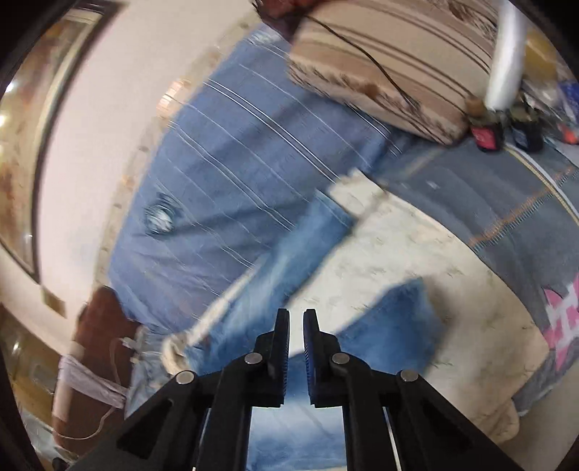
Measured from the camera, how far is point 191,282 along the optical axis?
0.624 m

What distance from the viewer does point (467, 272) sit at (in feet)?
0.552

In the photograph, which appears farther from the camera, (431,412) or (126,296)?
(126,296)

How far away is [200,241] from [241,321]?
26.2 centimetres

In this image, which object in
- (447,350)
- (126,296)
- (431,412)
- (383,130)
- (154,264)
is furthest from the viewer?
(126,296)

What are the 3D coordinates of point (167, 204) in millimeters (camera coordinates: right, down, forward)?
(-354, -141, 541)

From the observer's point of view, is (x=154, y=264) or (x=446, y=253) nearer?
(x=446, y=253)

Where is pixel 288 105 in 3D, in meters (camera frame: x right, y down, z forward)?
(-0.010, -0.323, 0.402)

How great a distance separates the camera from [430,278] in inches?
7.89

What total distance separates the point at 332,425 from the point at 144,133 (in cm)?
100.4

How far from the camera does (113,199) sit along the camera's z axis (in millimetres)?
739

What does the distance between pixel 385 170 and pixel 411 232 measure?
169mm

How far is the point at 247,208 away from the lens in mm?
509

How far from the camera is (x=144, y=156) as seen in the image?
26.47 inches

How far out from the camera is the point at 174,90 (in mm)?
551

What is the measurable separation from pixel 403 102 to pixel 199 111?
0.468 meters

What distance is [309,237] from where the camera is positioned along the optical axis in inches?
14.96

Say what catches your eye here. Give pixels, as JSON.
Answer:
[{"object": "striped beige cushion", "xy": [382, 59]}]
